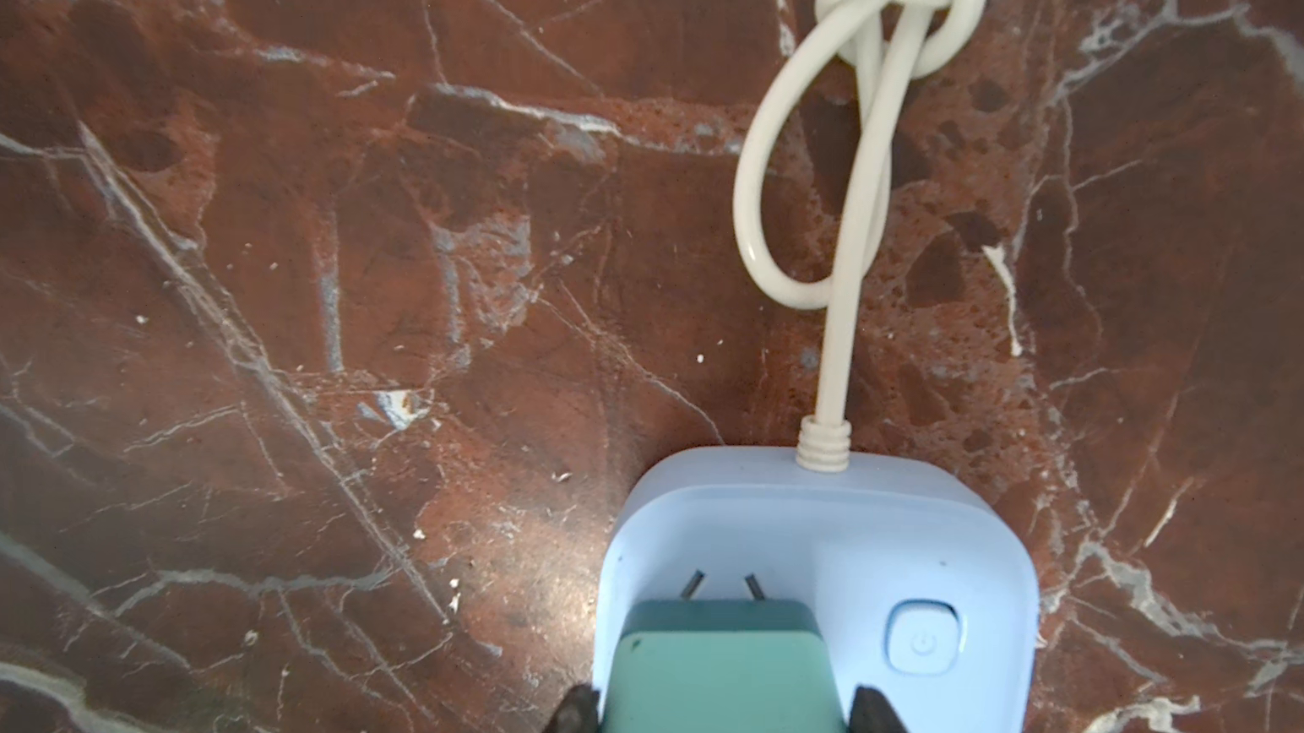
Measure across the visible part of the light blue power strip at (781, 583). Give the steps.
Physical size ≈ 9.8 cm
Opposite edges: (619, 519), (1030, 683)
Size in pixels = sqrt((1030 - 619)^2 + (683 - 519)^2) = 443 px
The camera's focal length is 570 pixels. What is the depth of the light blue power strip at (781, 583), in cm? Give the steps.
Distance from the camera = focal length * physical size / size in pixels = 570 * 9.8 / 443 = 12.6 cm
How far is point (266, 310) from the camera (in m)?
0.142
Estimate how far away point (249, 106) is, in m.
0.133
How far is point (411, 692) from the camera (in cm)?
16.3
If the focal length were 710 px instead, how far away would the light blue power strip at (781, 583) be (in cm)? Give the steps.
Distance from the camera = focal length * physical size / size in pixels = 710 * 9.8 / 443 = 15.7 cm
